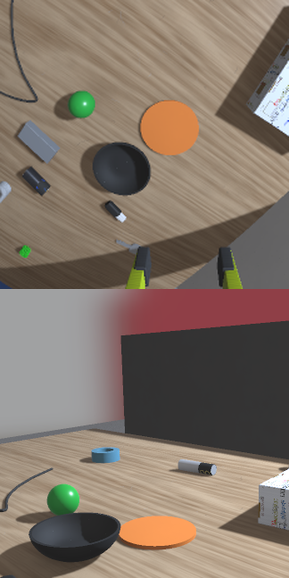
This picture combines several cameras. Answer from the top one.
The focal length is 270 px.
> Between the plug at column 114, row 210 and the coaster at column 169, row 128, what's the distance in cm?
17.4
> depth of the bowl at column 121, row 168
(Unit: cm)
42.5
> Say the depth of the block at column 38, row 141. (Unit: cm)
41.2
> How far off is the bowl at column 121, row 168 from the block at column 38, row 141 in cm?
14.4
> Work out how much farther the plug at column 114, row 210 lies from the camera than the ball at column 81, row 104 does. (Unit: cm)
9.4
> How far away from the viewer does the coaster at column 169, row 128 sit in cm?
38.8
> Tell me how far it is between pixel column 35, row 99 and pixel column 133, row 169. (Unit: cm)
19.4
